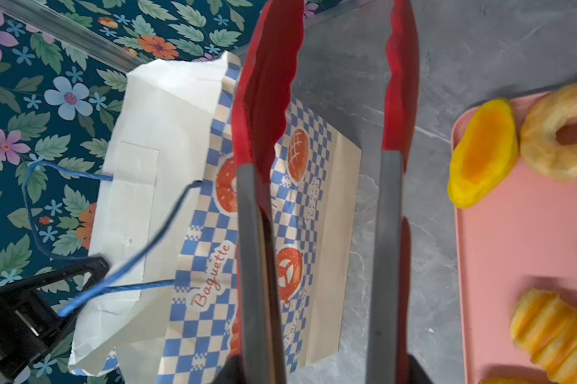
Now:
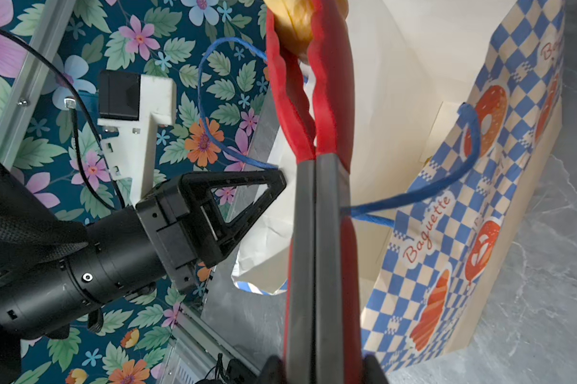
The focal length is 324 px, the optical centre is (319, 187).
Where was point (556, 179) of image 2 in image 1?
[371, 194]
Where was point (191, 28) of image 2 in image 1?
[63, 124]
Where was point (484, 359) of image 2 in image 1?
[349, 358]
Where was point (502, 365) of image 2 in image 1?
[361, 358]
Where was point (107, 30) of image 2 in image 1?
out of view
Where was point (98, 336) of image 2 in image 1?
out of view
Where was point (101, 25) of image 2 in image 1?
out of view
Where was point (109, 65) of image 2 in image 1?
out of view
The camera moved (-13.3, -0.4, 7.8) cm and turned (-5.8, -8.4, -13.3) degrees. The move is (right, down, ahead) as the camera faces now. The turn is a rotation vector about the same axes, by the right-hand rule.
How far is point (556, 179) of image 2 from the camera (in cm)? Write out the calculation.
Same point in image 1: (371, 194)
Lens distortion: small
Without the rotation = (371, 194) rotated by (5.8, 8.4, 13.3) degrees = (422, 179)
Parallax in x = 422 − 556 = -134 px
Pixels from centre = 422 − 319 = 103 px
Depth = (focal length × move right − pixels from centre × move ahead) / parallax = (324 × (-13.3) − 103 × 7.8) / (-134) = (-4309.2 − 803.4) / (-134) = -5112.6 / (-134) = 38.2 cm
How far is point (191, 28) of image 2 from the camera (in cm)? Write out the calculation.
Same point in image 1: (63, 124)
Lens distortion: small, but non-square pixels can throw off triangulation
Depth by eye ≈ 67.9 cm
